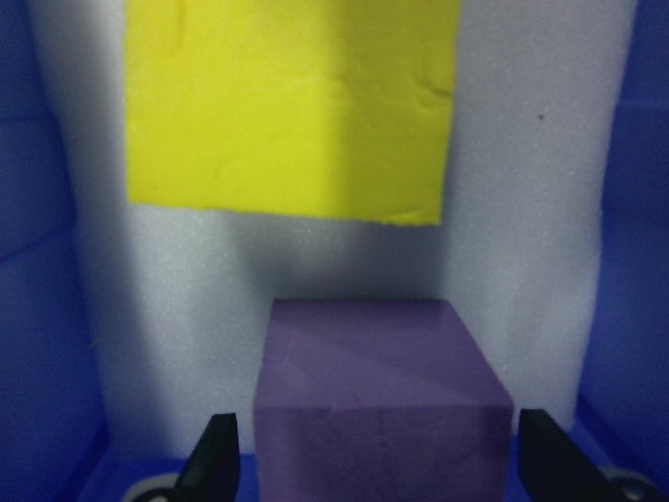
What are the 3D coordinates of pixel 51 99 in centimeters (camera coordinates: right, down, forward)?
(-8.6, -4.5, 14.4)

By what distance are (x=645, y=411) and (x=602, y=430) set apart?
0.025 metres

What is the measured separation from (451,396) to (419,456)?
0.055 feet

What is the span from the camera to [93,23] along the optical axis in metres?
0.138

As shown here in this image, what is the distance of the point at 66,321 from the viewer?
0.153 m

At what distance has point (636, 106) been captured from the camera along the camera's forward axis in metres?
0.141

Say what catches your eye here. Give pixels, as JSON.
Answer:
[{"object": "yellow block", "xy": [294, 106]}, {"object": "purple block", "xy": [381, 403]}]

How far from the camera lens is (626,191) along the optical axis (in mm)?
148

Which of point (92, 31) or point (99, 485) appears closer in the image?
point (92, 31)

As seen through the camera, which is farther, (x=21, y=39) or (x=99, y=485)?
(x=99, y=485)

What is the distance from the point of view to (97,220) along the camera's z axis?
0.509 feet

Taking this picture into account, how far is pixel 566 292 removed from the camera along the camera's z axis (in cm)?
16.8

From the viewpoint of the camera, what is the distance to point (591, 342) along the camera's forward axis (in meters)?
0.172

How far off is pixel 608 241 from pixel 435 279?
2.25 inches

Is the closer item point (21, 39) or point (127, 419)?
point (21, 39)

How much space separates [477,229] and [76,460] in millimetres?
151

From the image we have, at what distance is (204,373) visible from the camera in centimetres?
17.3

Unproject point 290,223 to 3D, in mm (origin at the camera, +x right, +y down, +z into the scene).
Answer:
(-16, -9, 158)
